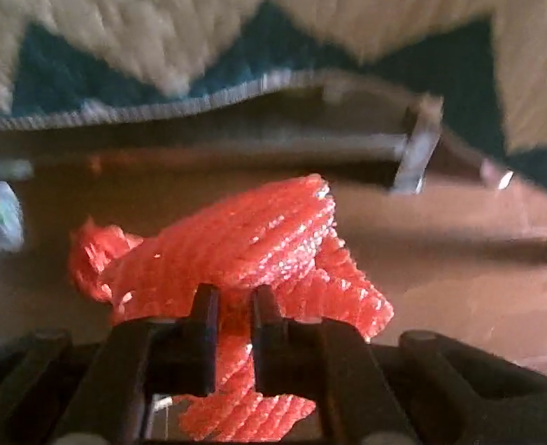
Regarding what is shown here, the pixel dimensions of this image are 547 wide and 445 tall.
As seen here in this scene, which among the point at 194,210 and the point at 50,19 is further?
the point at 194,210

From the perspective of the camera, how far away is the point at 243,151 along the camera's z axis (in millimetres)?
495

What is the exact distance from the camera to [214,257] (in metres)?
0.14

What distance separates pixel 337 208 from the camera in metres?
0.56

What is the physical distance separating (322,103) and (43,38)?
0.28 m

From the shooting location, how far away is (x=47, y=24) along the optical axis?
27.9 centimetres

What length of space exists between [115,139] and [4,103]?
15.0cm

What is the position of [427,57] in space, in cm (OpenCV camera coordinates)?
(11.0, -11.4, 34.2)

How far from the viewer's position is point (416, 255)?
542 millimetres

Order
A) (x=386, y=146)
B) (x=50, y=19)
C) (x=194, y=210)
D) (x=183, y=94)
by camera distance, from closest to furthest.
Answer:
(x=50, y=19)
(x=183, y=94)
(x=386, y=146)
(x=194, y=210)

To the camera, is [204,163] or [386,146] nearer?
[386,146]

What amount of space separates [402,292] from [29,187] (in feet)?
1.48

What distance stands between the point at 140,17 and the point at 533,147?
29.3cm

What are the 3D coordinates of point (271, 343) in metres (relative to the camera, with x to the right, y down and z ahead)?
(0.000, 0.023, 0.097)

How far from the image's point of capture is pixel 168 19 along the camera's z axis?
0.29 meters

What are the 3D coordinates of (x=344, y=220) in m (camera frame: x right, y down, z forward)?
(0.076, -0.001, 0.558)

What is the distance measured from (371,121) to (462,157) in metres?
0.16

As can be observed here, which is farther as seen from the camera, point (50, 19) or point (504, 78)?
point (504, 78)

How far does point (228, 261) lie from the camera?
14.0 centimetres

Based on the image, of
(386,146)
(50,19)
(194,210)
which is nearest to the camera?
(50,19)

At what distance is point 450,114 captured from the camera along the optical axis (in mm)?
378

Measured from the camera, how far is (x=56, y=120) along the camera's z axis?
1.285 feet

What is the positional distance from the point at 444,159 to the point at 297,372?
1.729ft
